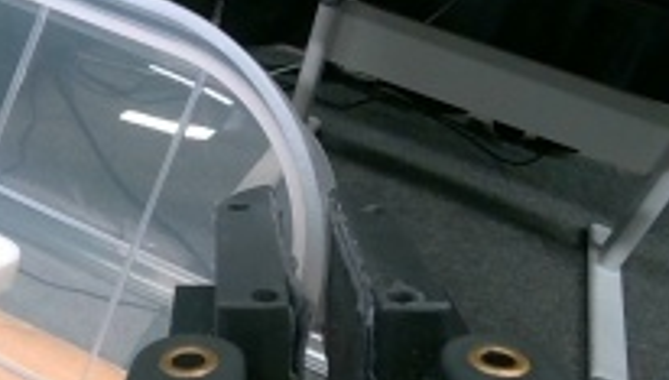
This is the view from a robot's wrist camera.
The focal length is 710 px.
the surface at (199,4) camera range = 2.02m
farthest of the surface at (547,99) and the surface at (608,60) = the surface at (608,60)
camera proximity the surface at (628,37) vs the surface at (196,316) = the surface at (196,316)
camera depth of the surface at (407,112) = 1.98m
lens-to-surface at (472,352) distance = 0.07m
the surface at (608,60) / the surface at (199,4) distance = 1.09m
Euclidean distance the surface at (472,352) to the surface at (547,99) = 1.49m
